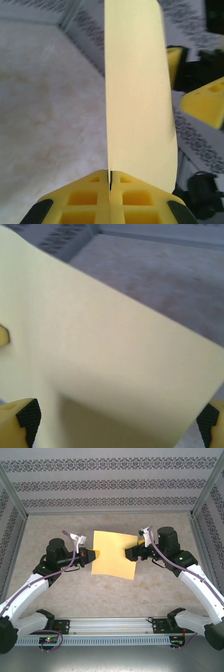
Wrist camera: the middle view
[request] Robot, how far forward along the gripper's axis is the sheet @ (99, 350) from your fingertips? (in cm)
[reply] ~2.0 centimeters.
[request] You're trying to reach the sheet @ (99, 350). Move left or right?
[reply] Left.
